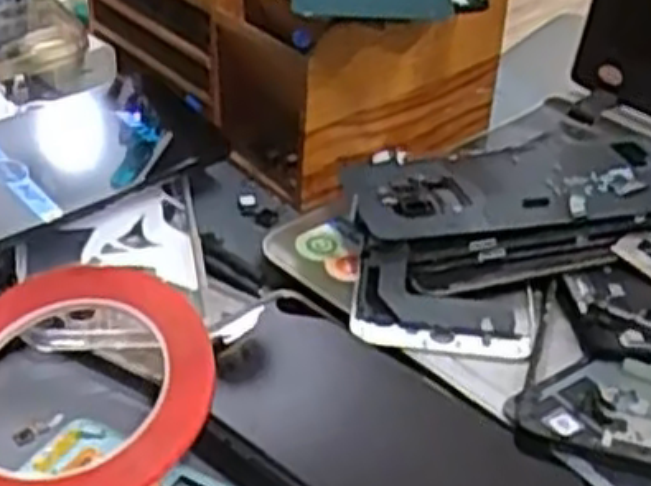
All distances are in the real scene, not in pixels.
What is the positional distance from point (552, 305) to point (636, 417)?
0.070m

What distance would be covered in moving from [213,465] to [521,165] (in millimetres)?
208

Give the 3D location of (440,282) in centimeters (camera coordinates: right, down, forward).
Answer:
(4.8, 1.6, 45.1)

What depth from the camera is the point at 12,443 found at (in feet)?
1.348

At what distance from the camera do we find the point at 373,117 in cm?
53.9

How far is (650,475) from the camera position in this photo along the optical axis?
1.243 feet

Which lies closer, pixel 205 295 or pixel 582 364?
pixel 582 364

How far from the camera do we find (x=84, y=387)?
0.434m

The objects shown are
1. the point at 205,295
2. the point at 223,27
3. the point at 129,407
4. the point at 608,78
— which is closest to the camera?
the point at 129,407

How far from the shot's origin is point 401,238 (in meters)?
0.456

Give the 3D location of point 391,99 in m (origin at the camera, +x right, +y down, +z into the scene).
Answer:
(0.033, -0.072, 0.540)

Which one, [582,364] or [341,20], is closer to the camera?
[582,364]

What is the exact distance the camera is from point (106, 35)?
0.637m

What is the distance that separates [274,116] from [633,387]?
0.758 ft

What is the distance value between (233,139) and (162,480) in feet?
0.727

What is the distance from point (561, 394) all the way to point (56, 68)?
35.0cm

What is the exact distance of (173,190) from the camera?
0.516 meters

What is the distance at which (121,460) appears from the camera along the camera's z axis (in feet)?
1.242

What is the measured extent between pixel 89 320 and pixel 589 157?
243 mm

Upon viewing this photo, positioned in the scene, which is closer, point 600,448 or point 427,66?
point 600,448

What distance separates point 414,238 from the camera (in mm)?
454

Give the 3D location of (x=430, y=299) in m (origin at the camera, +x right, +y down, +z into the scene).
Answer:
(0.043, 0.023, 0.447)

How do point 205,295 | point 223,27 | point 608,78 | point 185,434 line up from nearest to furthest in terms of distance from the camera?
point 185,434, point 205,295, point 223,27, point 608,78
